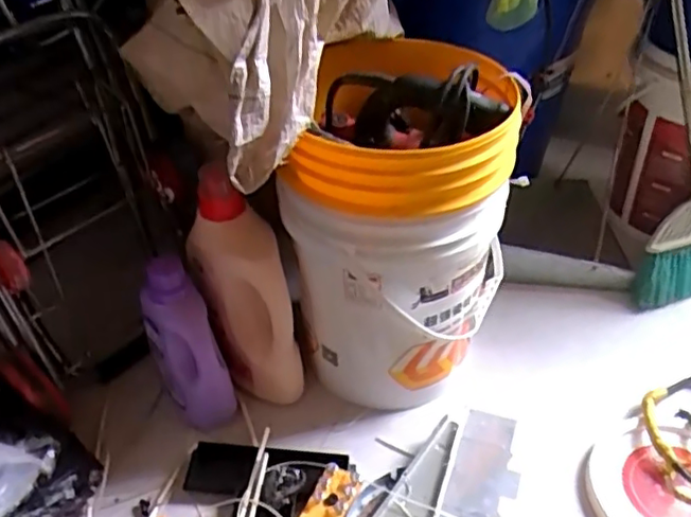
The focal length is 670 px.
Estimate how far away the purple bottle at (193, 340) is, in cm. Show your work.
Edges: (154, 258), (212, 427)
True size ≈ 25.5 cm
Size in the image = √((212 - 154)² + (427 - 258)²) = 179 px
Distance from the camera = focal length · true size / size in the image = 670 · 25.5 / 179 = 95.4 cm
